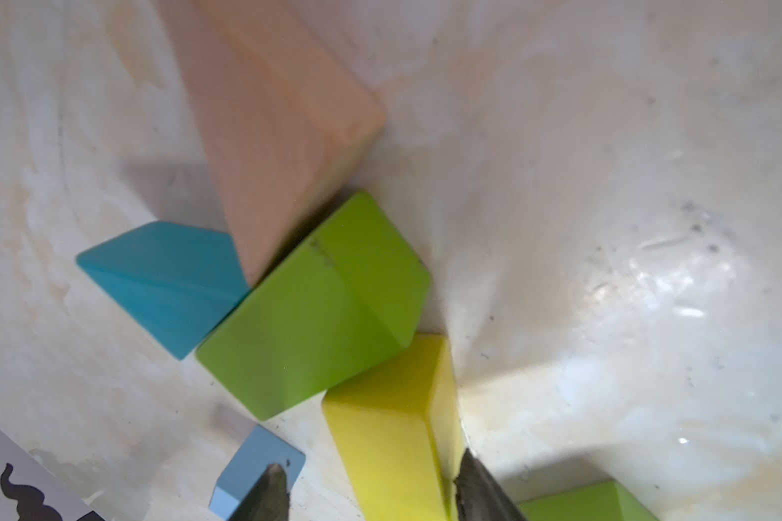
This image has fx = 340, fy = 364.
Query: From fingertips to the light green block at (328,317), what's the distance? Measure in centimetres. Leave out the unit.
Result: 5.1
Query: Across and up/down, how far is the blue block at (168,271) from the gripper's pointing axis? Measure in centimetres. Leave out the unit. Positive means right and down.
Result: (-5.5, -5.2)
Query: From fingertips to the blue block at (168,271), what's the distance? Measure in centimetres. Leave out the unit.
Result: 7.8
